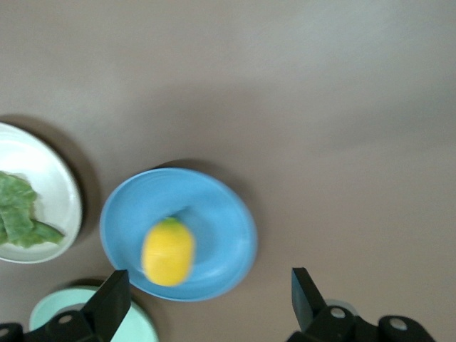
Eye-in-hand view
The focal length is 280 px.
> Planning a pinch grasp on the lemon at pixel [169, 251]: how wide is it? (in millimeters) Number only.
62
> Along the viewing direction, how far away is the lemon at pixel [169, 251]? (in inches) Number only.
12.4
